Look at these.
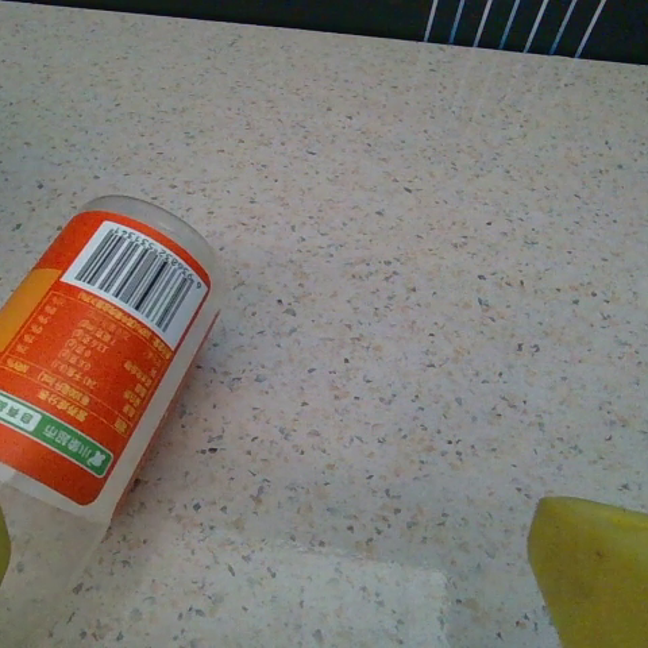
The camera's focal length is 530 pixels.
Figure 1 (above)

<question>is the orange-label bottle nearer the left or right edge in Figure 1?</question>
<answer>Left</answer>
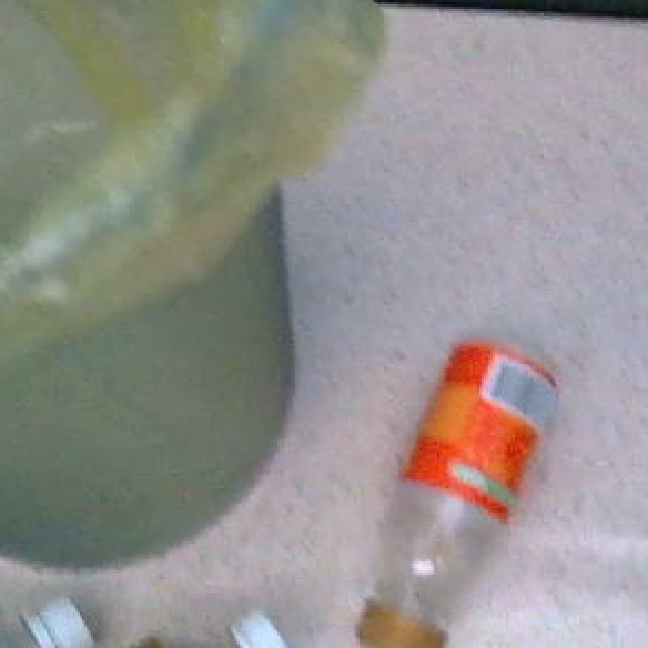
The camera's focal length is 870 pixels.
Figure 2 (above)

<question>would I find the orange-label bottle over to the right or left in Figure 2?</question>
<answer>Right</answer>
